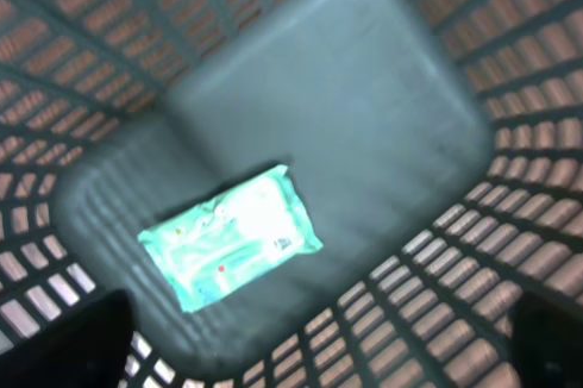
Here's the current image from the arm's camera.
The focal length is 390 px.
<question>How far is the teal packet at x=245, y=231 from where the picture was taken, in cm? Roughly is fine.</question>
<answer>32 centimetres</answer>
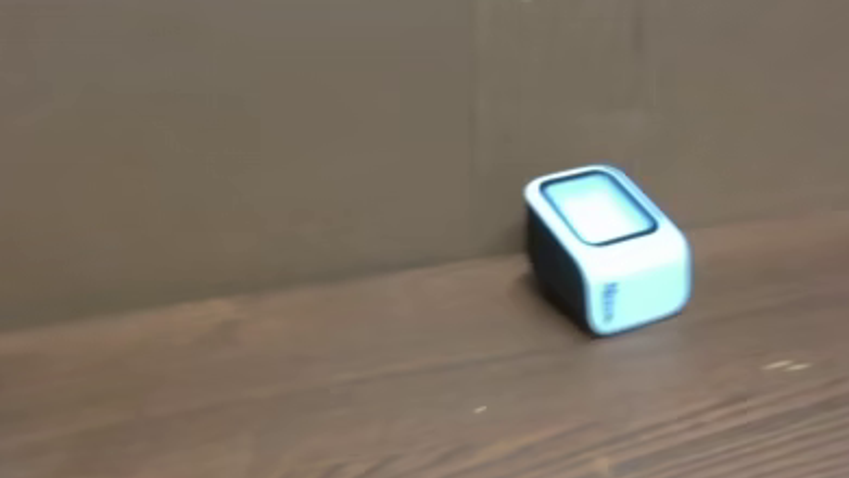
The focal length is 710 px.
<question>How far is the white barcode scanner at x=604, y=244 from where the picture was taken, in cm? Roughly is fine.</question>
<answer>52 centimetres</answer>
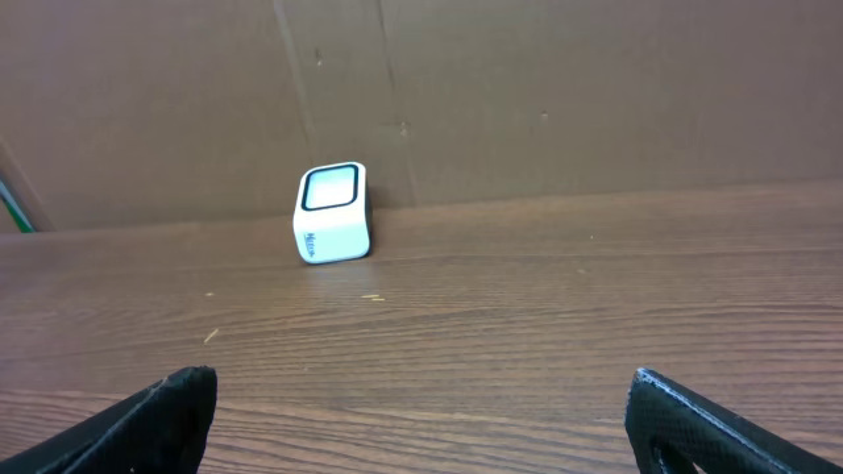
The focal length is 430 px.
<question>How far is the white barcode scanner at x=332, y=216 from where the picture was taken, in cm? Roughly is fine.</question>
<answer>52 centimetres</answer>
